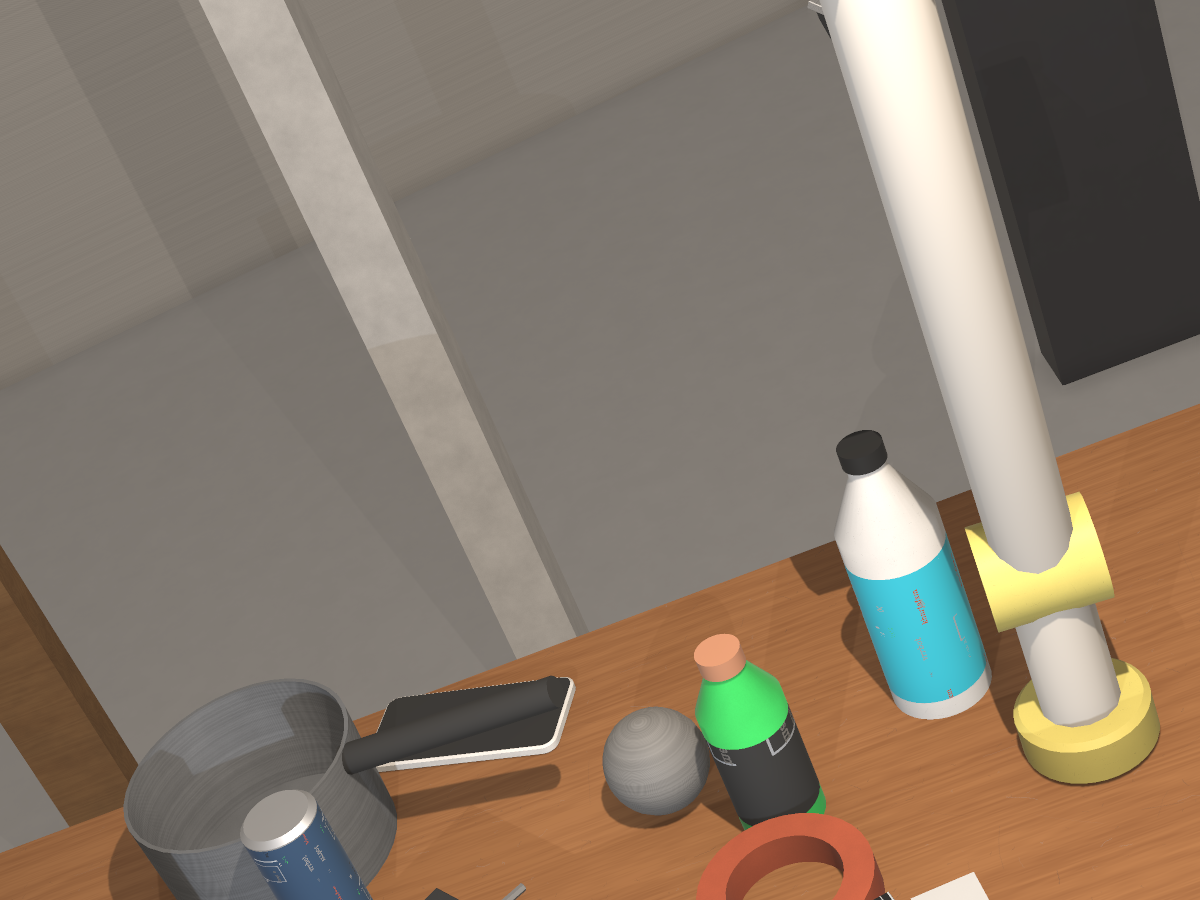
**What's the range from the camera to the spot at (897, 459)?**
about 3.32 m

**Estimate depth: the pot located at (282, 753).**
about 1.61 m

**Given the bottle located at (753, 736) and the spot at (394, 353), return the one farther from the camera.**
the spot at (394, 353)

